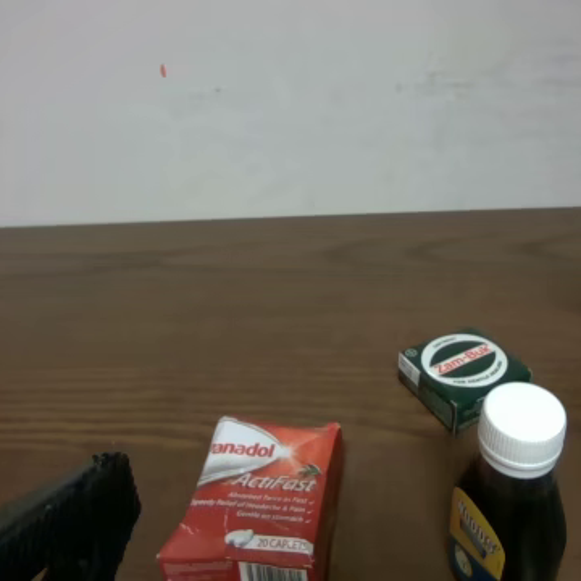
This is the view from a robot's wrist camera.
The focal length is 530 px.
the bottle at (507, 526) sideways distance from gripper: Right by 5 cm
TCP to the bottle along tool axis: 7 cm
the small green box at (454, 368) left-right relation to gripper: Right
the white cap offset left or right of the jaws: Right by 5 cm
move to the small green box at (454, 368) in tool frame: Right by 5 cm; down by 12 cm; forward by 21 cm
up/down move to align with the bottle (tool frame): Down by 9 cm
